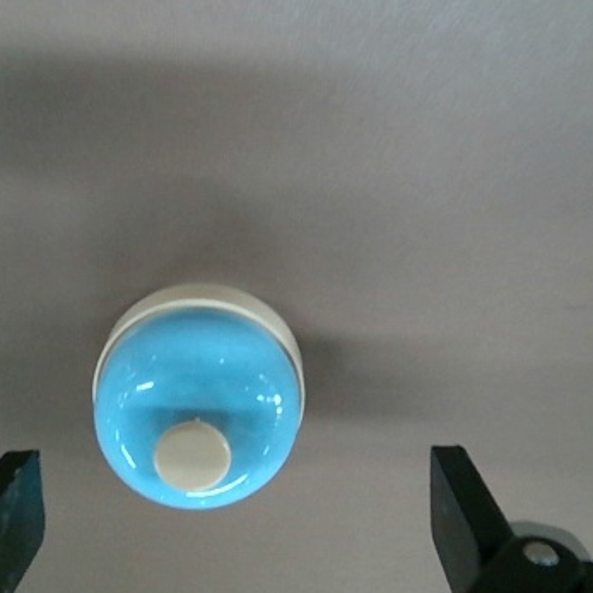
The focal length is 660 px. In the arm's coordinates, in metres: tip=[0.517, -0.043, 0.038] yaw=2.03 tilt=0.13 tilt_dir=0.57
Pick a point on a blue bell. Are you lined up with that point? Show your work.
Blue bell: pixel (199, 397)
Going straight down, the gripper lands at: (236, 447)
Error right in the image ≈ -0.010 m
Error up in the image ≈ 0.012 m
Image right, in the arm's axes = (cos(yaw), sin(yaw)) = (cos(2.03), sin(2.03)) = (-0.443, 0.896)
Image up, in the arm's axes = (-sin(yaw), cos(yaw)) = (-0.896, -0.443)
Move = error right × image right + error up × image up = -0.010 × (-0.443, 0.896) + 0.012 × (-0.896, -0.443) = (-0.006, -0.014) m
Goal = tip + move = (0.517, -0.043) + (-0.006, -0.014) = (0.511, -0.057) m
Distance to move = √((-0.006)² + (-0.014)²) = 0.015 m
Lined up (within 0.02 m)? 0.015 < 0.02, so yes
